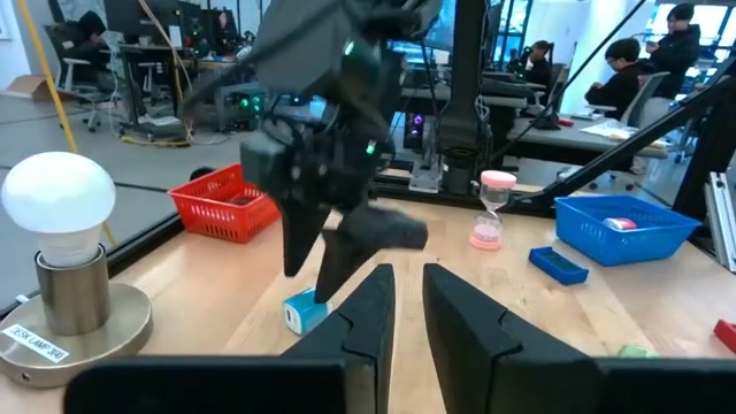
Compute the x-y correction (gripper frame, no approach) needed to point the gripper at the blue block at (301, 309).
left by 2.7 inches, down by 5.1 inches
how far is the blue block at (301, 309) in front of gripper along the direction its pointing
around 6.7 inches
